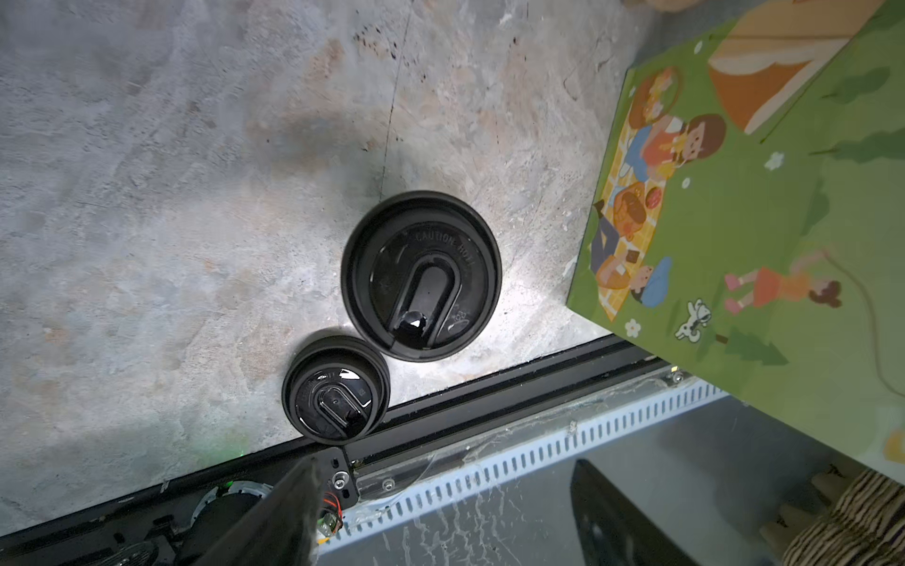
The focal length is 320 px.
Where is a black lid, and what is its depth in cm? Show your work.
Location: (422, 274)
Edge pixels: (341, 276), (501, 276)
Apparent span = 501 - 341 = 160 px
Real span ≈ 8.5 cm
Depth = focal length × real span / apparent span = 320 × 8.5 / 160 = 17.0 cm
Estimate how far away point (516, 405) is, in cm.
34.3
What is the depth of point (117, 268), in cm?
23.3
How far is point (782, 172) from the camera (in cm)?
17.0
